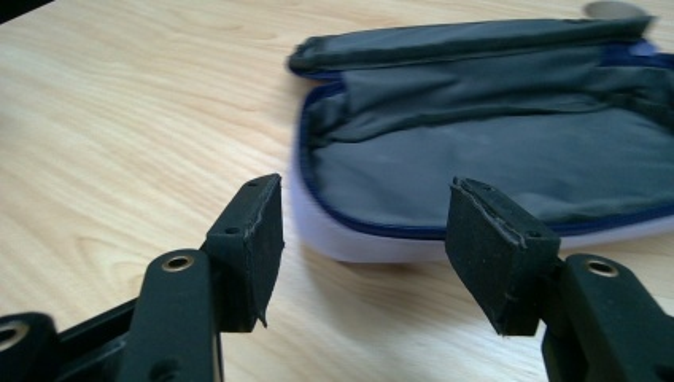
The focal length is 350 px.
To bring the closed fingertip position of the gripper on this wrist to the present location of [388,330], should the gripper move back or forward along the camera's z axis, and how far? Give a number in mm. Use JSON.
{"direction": "forward", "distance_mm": 35}

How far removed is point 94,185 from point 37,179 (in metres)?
0.04

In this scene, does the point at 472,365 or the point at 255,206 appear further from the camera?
the point at 472,365

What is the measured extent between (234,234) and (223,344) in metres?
0.10

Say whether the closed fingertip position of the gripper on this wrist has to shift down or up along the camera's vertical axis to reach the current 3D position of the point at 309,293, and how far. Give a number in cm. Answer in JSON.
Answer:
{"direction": "down", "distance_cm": 4.1}

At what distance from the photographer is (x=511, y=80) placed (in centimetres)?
21.4

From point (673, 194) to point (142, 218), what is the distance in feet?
0.92

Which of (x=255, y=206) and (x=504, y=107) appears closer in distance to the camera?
(x=255, y=206)

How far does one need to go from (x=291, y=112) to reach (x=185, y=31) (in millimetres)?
173

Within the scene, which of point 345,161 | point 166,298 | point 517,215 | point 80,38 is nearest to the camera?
point 166,298

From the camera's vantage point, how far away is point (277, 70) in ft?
0.91

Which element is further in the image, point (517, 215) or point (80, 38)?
point (80, 38)

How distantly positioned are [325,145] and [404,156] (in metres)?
0.05

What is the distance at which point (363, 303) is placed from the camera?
0.16m

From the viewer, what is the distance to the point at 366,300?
0.514ft

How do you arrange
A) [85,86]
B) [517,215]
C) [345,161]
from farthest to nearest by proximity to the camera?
1. [85,86]
2. [345,161]
3. [517,215]

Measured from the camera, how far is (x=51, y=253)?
183 millimetres

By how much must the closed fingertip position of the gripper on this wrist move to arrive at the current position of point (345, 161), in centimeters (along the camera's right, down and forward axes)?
(-0.3, -2.4, 9.0)

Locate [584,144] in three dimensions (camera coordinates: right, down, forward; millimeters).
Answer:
(144, -27, 200)

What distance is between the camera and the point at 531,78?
8.41 inches

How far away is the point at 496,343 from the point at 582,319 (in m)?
0.10

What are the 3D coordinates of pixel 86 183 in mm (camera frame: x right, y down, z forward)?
(-155, -4, 213)

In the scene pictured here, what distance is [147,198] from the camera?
0.664ft

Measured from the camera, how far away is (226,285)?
7.3cm

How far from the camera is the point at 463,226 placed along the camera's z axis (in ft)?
0.31

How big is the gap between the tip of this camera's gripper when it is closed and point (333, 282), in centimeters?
6.3

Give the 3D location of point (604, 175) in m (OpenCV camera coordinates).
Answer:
(0.145, -0.008, 0.185)
